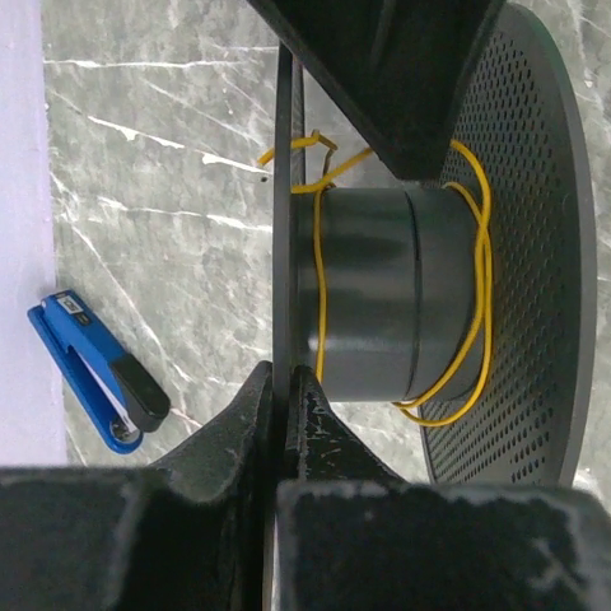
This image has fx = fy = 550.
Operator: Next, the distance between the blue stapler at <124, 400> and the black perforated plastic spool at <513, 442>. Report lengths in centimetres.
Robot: They're about 37.4 centimetres apart.
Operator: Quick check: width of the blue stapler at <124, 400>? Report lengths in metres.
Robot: Best guess: 0.058 metres.
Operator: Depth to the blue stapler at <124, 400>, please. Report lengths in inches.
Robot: Around 18.0 inches.
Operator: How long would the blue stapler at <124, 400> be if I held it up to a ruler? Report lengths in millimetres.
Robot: I'd put the blue stapler at <124, 400> at 143 millimetres.
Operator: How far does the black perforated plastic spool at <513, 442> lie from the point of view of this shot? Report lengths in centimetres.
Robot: Maybe 15.2 centimetres.
